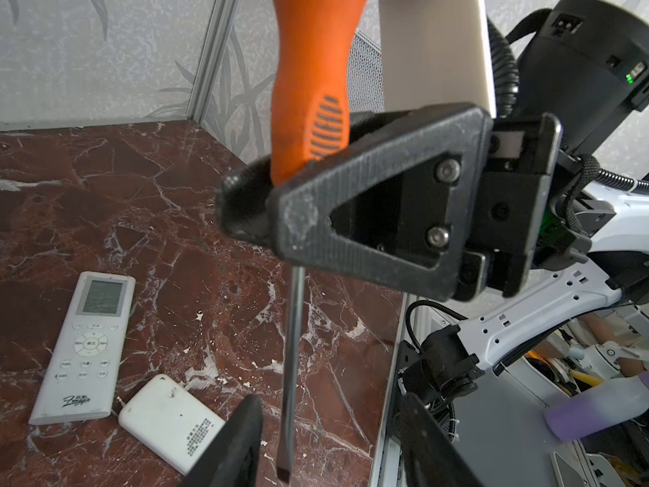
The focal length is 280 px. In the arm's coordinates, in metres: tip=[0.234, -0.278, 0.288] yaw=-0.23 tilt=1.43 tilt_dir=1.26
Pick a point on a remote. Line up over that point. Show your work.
Remote: at (84, 346)
Where the gripper would land: below the picture
Offset right in the picture ≈ -0.143 m
Offset up in the picture ≈ 0.136 m
Picture right, in the arm's axes = (cos(yaw), sin(yaw)) = (cos(-0.23), sin(-0.23)) = (0.974, -0.228)
Picture up, in the arm's axes = (-sin(yaw), cos(yaw)) = (0.228, 0.974)
Move = offset right × picture right + offset up × picture up = -0.143 × (0.974, -0.228) + 0.136 × (0.228, 0.974) = (-0.108, 0.165) m
Target = tip + move = (0.234, -0.278) + (-0.108, 0.165) = (0.126, -0.113) m
Distance to move = √((-0.108)² + 0.165²) = 0.197 m
Lined up to begin with (within 0.02 m)? 0.197 ≥ 0.02, so no
